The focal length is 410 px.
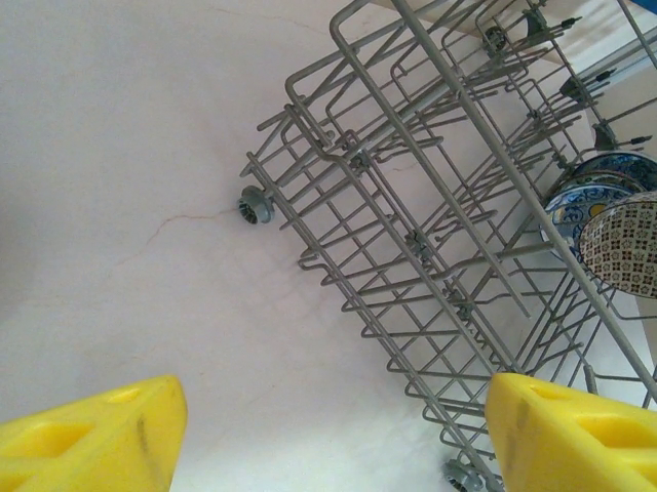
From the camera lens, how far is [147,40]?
36.0 centimetres

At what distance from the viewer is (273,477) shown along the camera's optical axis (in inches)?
12.84

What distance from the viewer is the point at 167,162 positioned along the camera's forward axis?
0.344m

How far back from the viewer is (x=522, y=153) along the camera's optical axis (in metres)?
0.535

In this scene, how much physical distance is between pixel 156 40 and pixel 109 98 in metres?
0.076

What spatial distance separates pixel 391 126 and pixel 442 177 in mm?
286

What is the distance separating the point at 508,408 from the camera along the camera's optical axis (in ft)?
0.273

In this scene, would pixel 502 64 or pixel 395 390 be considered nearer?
pixel 395 390

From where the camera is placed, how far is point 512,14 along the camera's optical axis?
556 mm

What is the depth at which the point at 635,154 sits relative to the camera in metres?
0.491

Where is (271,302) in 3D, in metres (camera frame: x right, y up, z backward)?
(-0.051, -0.051, -0.359)

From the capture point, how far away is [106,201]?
0.314m

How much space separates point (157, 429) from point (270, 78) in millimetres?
391

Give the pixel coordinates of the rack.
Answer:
(411,246)

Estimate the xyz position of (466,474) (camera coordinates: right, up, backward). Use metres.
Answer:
(0.133, -0.221, -0.386)

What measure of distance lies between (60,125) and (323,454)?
0.346m

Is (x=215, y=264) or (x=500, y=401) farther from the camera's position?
(x=215, y=264)

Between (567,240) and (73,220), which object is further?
(567,240)
